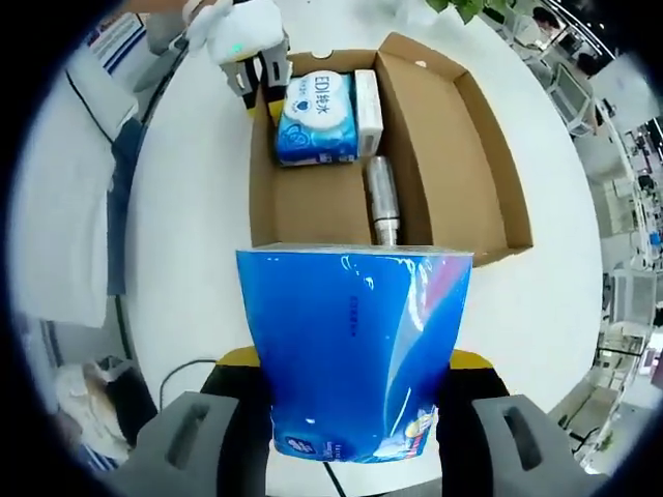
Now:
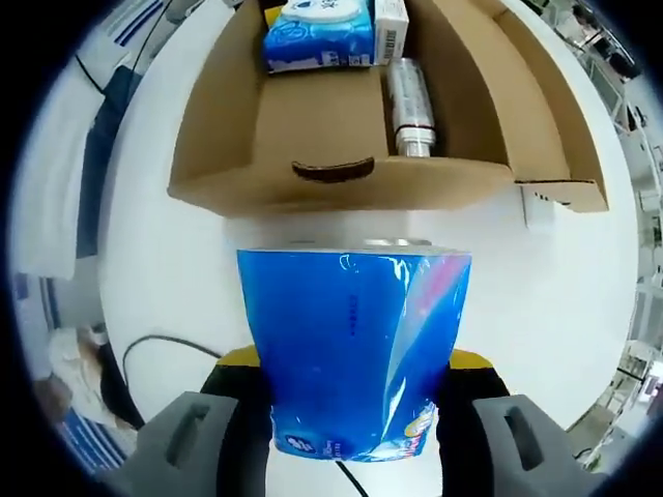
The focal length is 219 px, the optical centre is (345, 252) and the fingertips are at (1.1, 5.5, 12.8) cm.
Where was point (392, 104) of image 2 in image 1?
[371, 199]
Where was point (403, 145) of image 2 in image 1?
[379, 232]
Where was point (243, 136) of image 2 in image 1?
[264, 214]
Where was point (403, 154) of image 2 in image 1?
[380, 240]
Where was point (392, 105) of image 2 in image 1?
[371, 199]
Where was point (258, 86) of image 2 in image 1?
[273, 174]
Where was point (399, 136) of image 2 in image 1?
[376, 225]
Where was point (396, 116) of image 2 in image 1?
[374, 209]
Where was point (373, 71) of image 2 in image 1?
[356, 165]
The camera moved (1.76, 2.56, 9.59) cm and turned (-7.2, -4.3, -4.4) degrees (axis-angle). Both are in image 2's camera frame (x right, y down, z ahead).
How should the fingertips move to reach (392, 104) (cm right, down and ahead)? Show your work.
Match in image 1: (371, 199)
Lens distortion: too large to triangulate
Depth by eye: about 13.6 cm
Right of the camera: about 3.5 cm
Down from the camera: about -11.3 cm
From the fingertips = (right, down, depth) - fingertips = (3.5, -11.3, 13.6) - (1.1, 5.5, 12.8) = (2.4, -16.8, 0.8) cm
Between the fingers? no
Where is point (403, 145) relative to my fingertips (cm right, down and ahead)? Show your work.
Match in image 1: (379, 232)
Lens distortion: too large to triangulate
Depth by eye: about 13.4 cm
Right of the camera: about 4.0 cm
Down from the camera: about -7.4 cm
From the fingertips = (right, down, depth) - fingertips = (4.0, -7.4, 13.4) - (1.1, 5.5, 12.8) = (2.9, -12.9, 0.6) cm
Between the fingers? no
